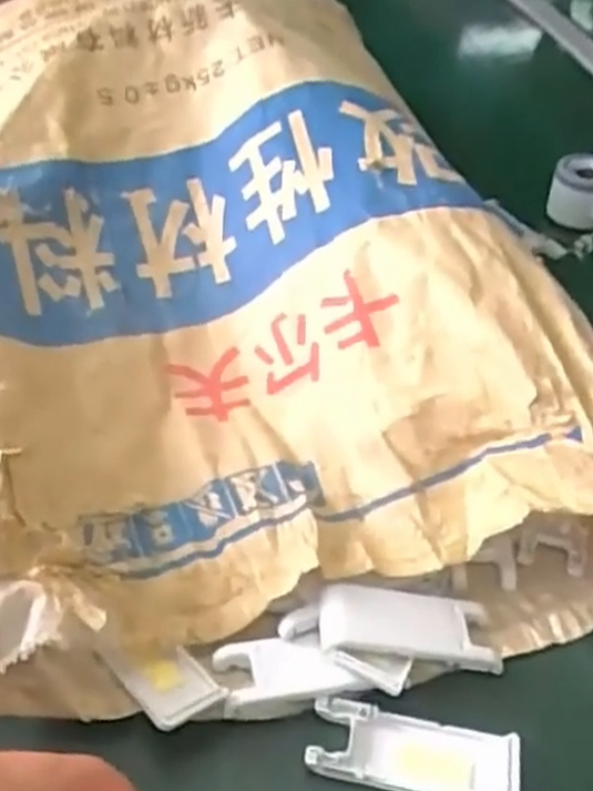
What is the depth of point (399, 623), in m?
0.47
